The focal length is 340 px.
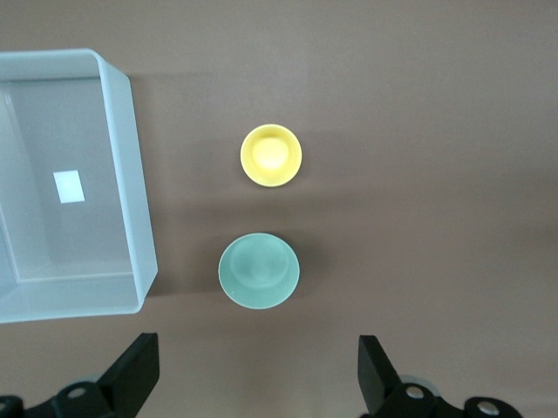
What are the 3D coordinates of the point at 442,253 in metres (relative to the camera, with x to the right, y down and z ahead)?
(0.267, 0.068, 0.558)

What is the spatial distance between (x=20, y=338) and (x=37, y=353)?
37mm

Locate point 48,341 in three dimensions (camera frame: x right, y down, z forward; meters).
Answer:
(-0.392, 0.217, 0.563)

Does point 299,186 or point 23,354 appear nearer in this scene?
point 299,186

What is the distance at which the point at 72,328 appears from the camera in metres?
0.557

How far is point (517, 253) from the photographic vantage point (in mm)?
566

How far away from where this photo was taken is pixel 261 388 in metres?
0.611

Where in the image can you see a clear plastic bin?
(132, 174)

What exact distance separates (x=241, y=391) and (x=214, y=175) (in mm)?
395

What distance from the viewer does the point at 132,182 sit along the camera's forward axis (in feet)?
1.453

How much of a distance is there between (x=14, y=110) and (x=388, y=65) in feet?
1.735

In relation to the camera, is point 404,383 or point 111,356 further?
point 111,356

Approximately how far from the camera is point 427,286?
1.877 ft

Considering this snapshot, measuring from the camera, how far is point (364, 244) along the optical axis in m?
0.549

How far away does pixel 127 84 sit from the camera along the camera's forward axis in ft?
1.475

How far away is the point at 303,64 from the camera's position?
1.546ft

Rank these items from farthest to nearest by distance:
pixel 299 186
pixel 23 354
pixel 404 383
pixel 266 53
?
pixel 23 354
pixel 299 186
pixel 266 53
pixel 404 383

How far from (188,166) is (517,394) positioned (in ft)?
2.424
